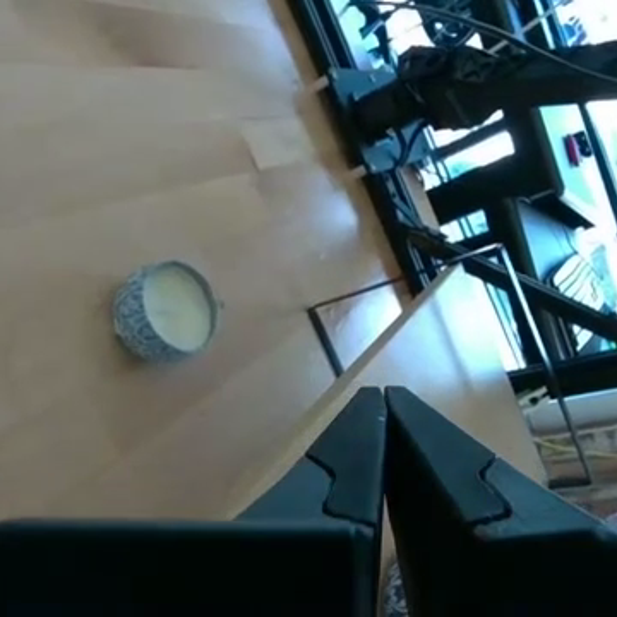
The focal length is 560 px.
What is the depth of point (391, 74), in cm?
70.2
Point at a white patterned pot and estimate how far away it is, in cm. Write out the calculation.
Pixel: (163, 302)
Opposite edges: (115, 329), (214, 296)
Size in pixels = √((214 - 115)² + (329 - 296)²) = 104 px
True size ≈ 6.6 cm
Distance from the camera = focal length · true size / size in pixels = 560 · 6.6 / 104 = 35.5 cm
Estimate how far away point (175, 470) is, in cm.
34.2
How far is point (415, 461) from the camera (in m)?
0.076
